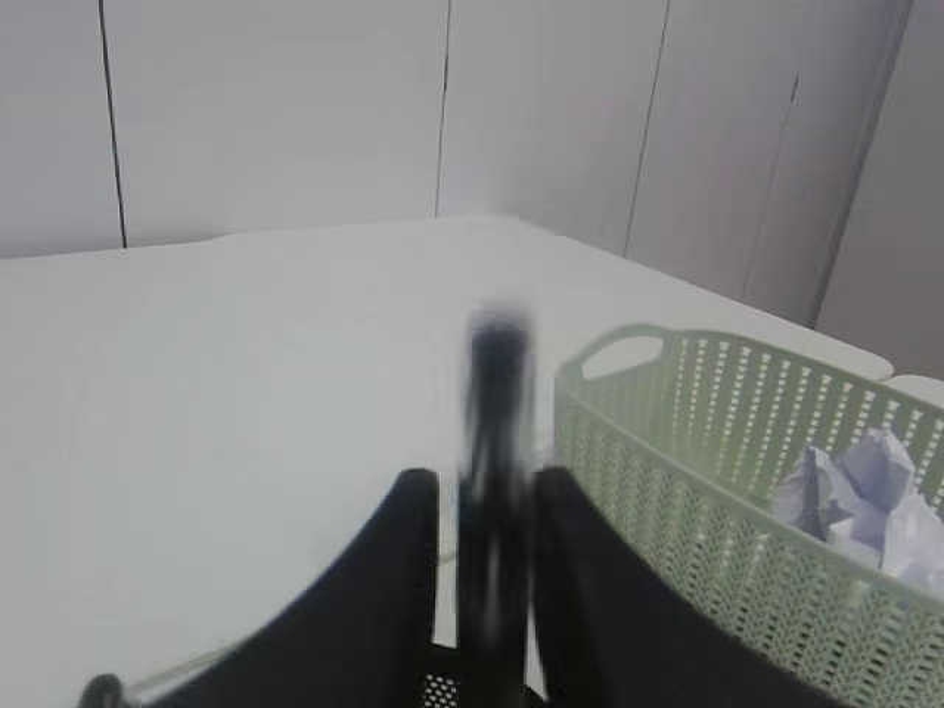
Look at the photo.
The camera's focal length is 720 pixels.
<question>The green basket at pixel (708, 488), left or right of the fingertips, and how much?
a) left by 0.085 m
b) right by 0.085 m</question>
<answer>b)</answer>
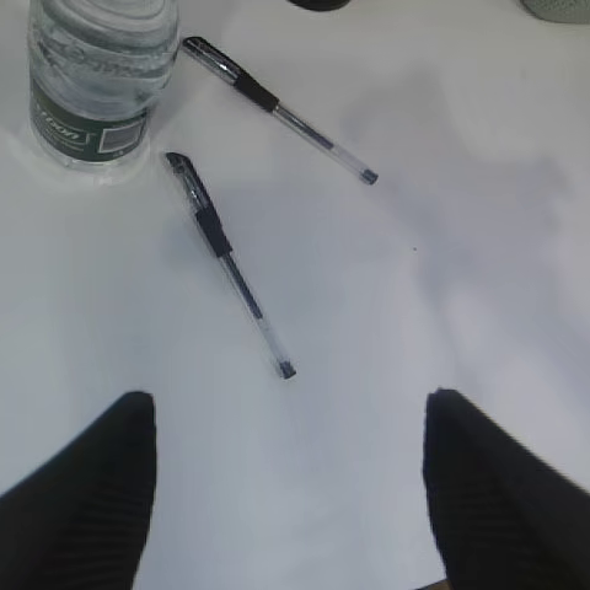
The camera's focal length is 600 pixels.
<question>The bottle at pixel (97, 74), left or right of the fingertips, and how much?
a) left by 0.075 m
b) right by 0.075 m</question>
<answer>a)</answer>
